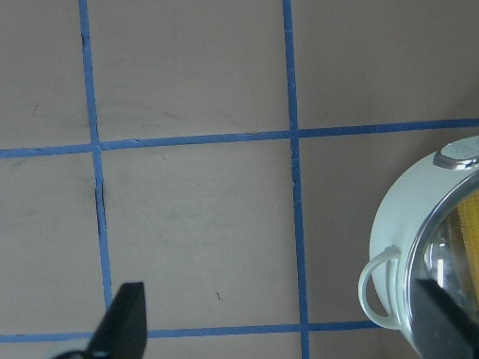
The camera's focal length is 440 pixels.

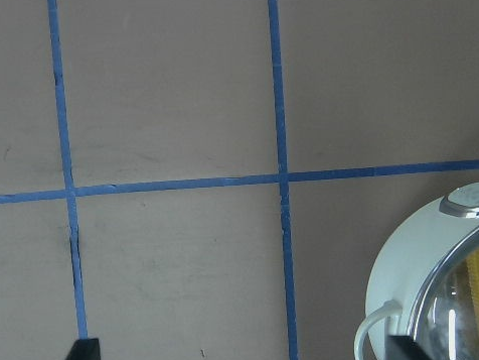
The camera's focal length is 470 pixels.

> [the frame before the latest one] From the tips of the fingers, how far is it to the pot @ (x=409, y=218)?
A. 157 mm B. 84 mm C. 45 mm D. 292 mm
D. 292 mm
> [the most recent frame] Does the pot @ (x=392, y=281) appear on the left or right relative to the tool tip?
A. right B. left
A. right
